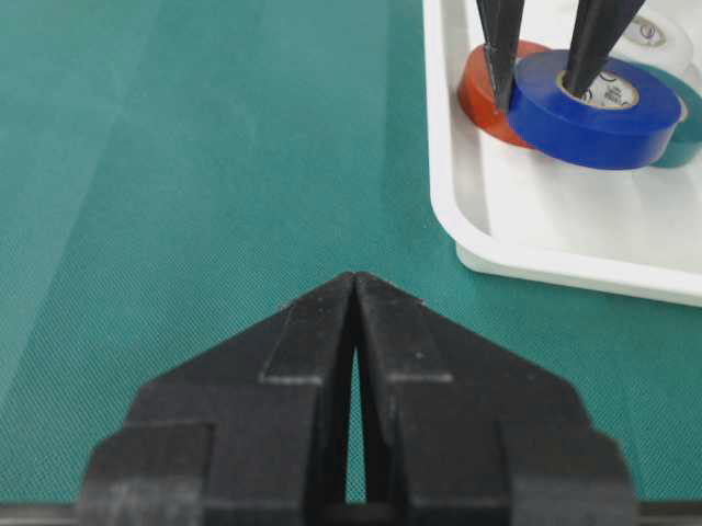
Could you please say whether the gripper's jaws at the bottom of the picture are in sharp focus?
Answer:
No, they look somewhat blurry.
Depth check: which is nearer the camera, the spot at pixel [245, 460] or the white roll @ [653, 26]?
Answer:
the spot at pixel [245, 460]
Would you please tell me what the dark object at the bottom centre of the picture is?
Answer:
It is the pair of dark jaws of the gripper that the camera is mounted on.
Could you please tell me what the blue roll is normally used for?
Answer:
It looks like a roll of tape, which is normally used for sticking, wrapping or insulating things.
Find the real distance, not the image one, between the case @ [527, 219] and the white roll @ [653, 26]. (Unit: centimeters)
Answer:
about 16.5 centimeters
